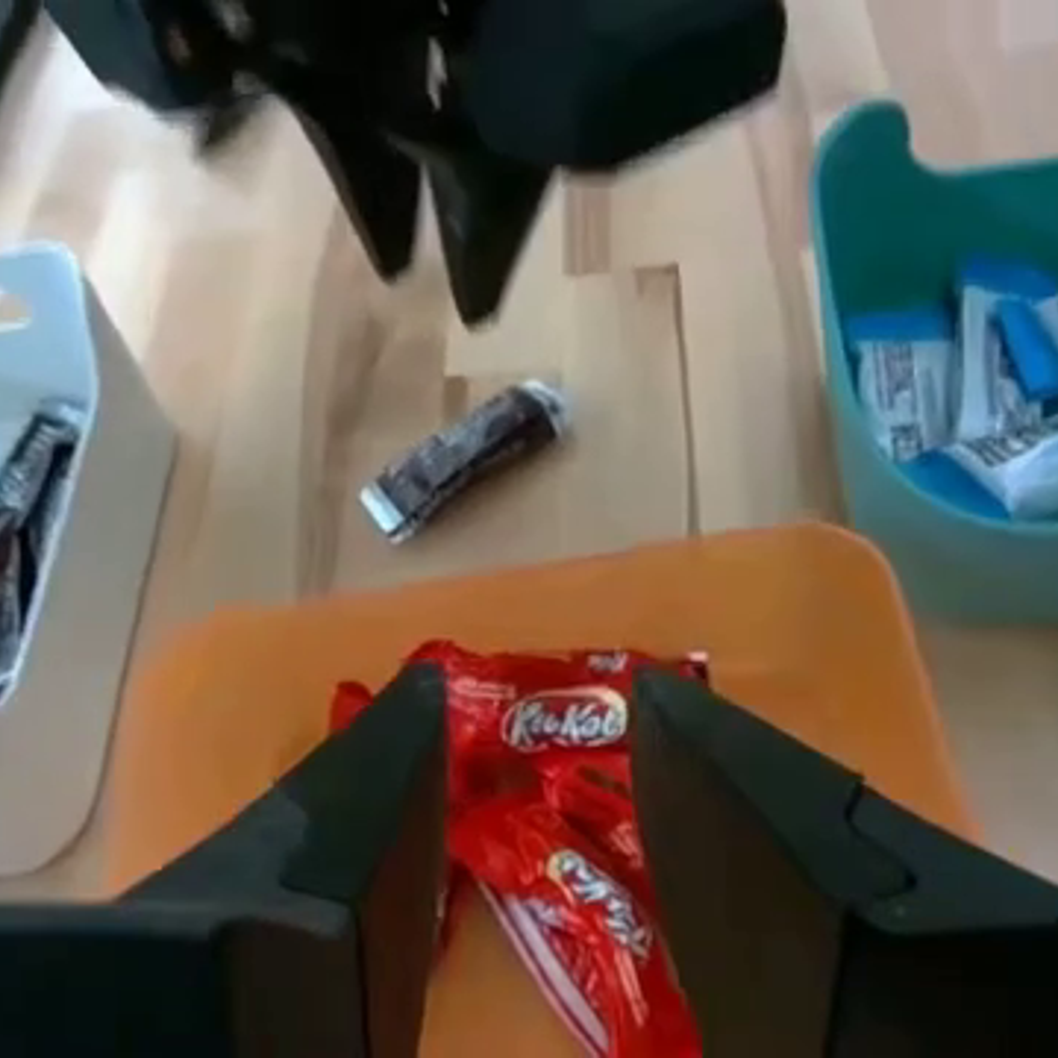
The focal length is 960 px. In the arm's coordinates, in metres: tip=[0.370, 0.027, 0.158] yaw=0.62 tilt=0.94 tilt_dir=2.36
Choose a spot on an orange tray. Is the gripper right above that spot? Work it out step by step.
Orange tray: at (774, 598)
Where the gripper would land: (629, 931)
Error right in the image ≈ 0.045 m
Error up in the image ≈ 0.075 m
Image right, in the arm's axes = (cos(yaw), sin(yaw)) = (cos(0.62), sin(0.62)) = (0.814, 0.581)
Image up, in the arm's axes = (-sin(yaw), cos(yaw)) = (-0.581, 0.814)
Move = error right · image right + error up · image up = 0.045 · (0.814, 0.581) + 0.075 · (-0.581, 0.814) = (-0.007, 0.087) m
Goal = tip + move = (0.370, 0.027) + (-0.007, 0.087) = (0.363, 0.114) m
Distance to move = √((-0.007)² + 0.087²) = 0.087 m
Lined up (within 0.02 m)? 0.087 ≥ 0.02, so no
